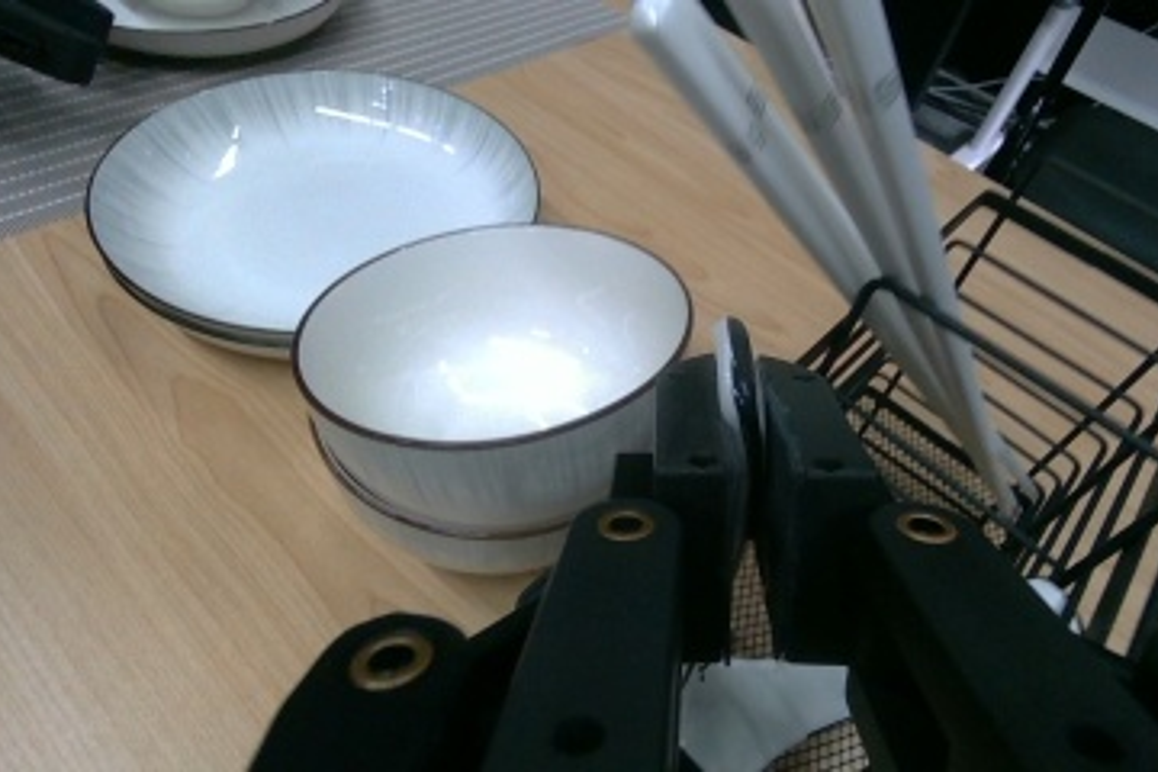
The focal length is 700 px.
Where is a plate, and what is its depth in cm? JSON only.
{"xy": [297, 168], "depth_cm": 34.5}
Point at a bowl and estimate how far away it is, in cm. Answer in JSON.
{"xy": [484, 349], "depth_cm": 25.0}
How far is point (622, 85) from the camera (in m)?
0.483
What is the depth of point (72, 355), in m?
0.273
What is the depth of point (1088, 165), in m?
0.947
